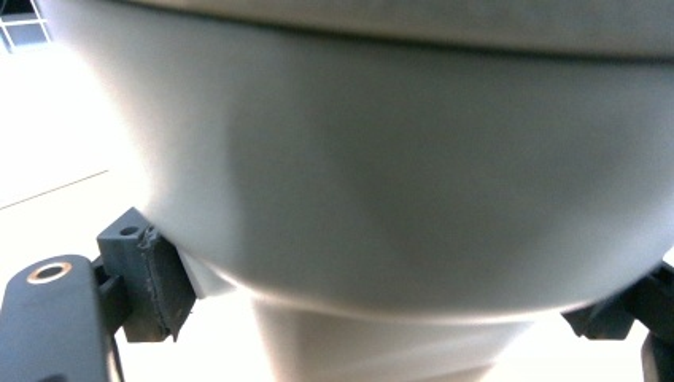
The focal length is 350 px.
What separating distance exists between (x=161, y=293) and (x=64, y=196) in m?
0.183

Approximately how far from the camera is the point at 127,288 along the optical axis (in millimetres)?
74

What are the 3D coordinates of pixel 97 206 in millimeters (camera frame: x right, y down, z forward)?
(-141, 9, 201)

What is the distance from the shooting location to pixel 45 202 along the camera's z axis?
20.0 cm

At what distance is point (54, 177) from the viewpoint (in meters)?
0.206

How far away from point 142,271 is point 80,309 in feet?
0.043

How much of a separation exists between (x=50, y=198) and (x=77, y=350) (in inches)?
7.91

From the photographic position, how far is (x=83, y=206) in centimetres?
20.0

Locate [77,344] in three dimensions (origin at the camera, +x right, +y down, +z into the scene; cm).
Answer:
(-4.1, 2.4, 5.4)

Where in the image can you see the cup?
[382, 183]

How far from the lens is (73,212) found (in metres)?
0.196

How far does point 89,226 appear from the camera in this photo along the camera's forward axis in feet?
0.616

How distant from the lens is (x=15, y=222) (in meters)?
0.187

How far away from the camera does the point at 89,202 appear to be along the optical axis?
0.203 m
